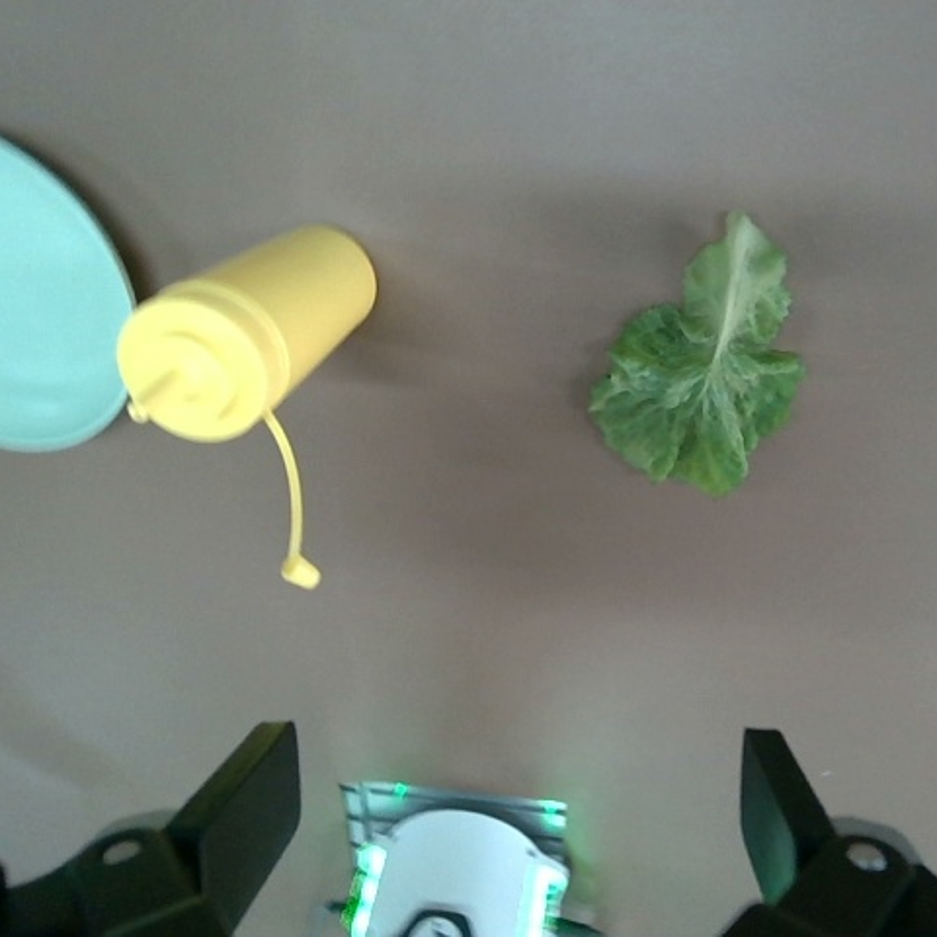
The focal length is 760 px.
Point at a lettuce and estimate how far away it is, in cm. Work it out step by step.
Location: (699, 385)
Opposite edges: (629, 461), (787, 294)
Apparent span = √((787 − 629)² + (461 − 294)²) = 230 px
True span ≈ 14.0 cm
Depth = focal length × true span ÷ apparent span = 760 × 14.0 ÷ 230 = 46.3 cm
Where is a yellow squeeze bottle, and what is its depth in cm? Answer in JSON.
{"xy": [223, 342], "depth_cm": 30.2}
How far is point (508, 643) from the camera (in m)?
0.578
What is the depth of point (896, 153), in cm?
39.8
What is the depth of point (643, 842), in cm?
67.7
